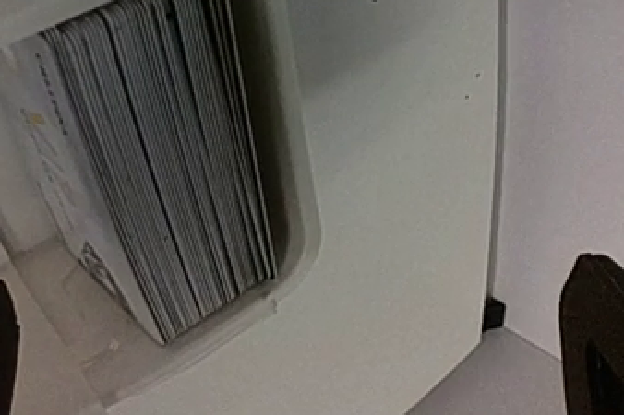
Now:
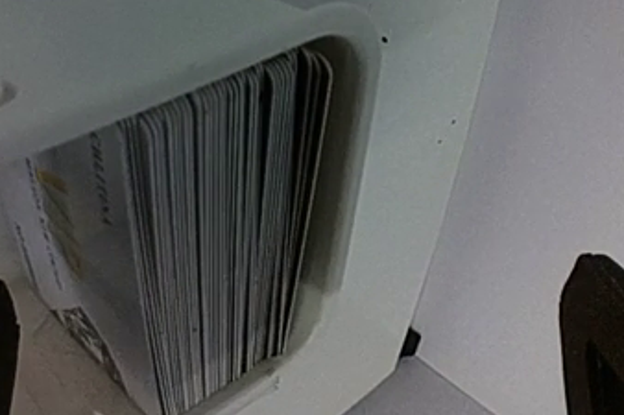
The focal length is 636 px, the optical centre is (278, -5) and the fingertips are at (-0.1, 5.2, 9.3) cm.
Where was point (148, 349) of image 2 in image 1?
[125, 257]
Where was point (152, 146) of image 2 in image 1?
[75, 56]
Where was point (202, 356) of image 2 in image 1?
[184, 270]
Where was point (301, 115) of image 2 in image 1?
[214, 32]
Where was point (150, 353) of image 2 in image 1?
[128, 261]
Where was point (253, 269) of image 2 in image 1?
[210, 179]
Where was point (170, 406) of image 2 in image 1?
[166, 322]
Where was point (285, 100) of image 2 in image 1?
[192, 19]
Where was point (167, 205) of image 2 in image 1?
[103, 110]
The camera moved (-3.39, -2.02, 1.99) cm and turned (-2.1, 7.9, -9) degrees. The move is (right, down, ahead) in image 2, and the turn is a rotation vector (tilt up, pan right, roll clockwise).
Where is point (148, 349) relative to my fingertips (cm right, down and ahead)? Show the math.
Same point in image 1: (125, 257)
Lens distortion: large, but it mostly cancels out here
Corrected for the turn = (125, 257) rotated by (2.1, -7.9, 9) degrees = (-8, 207)
Parallax in x = -8 - 148 = -156 px
Pixels from centre = -8 - 278 = -286 px
Depth = (focal length * move right - pixels from centre * move ahead) / parallax = (636 * (-3.39) - (-286) * 1.99) / (-156) = (-2156.04 - (-569.14)) / (-156) = -1586.9 / (-156) = 10.2 cm
Right of the camera: about -2.4 cm
Down from the camera: about 6.5 cm
From the fingertips = (right, down, depth) - fingertips = (-2.4, 6.5, 10.2) - (-0.1, 5.2, 9.3) = (-2.3, 1.3, 0.9) cm
Between the fingers? maybe
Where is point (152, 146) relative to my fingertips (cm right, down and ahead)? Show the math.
Same point in image 1: (75, 56)
Lens distortion: small
Corrected for the turn = (75, 56) rotated by (2.1, -7.9, 9) degrees = (-32, -6)
Parallax in x = -32 - 152 = -184 px
Pixels from centre = -32 - 278 = -310 px
Depth = (focal length * move right - pixels from centre * move ahead) / parallax = (636 * (-3.39) - (-310) * 1.99) / (-184) = (-2156.04 - (-616.9)) / (-184) = -1539.14 / (-184) = 8.4 cm
Right of the camera = (x - centre x) * depth / focal length = (152 - 278) * 8.4 / 636 = -1.7 cm
Down from the camera = (y - centre y) * depth / focal length = (146 - (-5)) * 8.4 / 636 = 2.0 cm
From the fingertips = (right, down, depth) - fingertips = (-1.7, 2.0, 8.4) - (-0.1, 5.2, 9.3) = (-1.6, -3.2, -0.9) cm
Between the fingers? no
